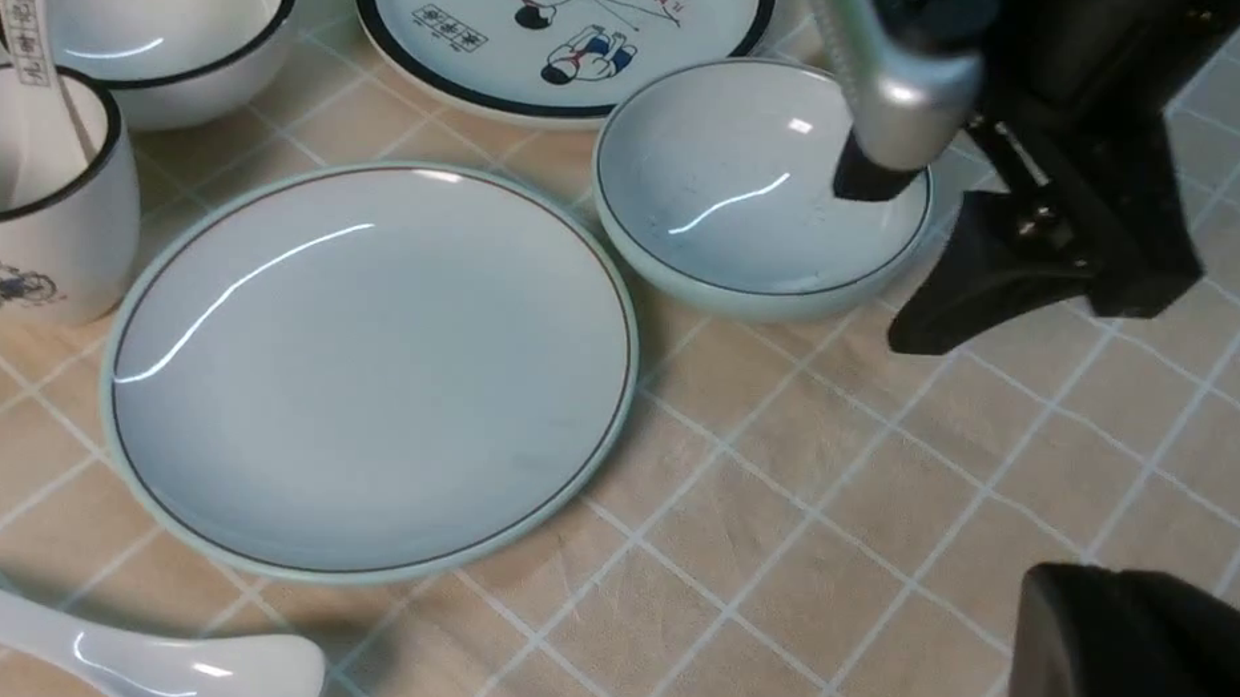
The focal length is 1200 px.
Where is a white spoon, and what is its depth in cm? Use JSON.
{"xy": [137, 676], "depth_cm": 35.9}
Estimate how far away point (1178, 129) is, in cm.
54.3
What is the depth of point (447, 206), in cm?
46.8
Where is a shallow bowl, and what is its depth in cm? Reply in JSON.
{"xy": [735, 189], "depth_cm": 49.4}
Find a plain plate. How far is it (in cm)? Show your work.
Location: (367, 367)
Opposite edges: (101, 373), (639, 373)
Apparent span = 639 - 101 = 538 px
Actual span ~ 18.0 cm
Depth = focal length * actual span / apparent span = 1200 * 18.0 / 538 = 40.1 cm
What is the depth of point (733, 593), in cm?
38.9
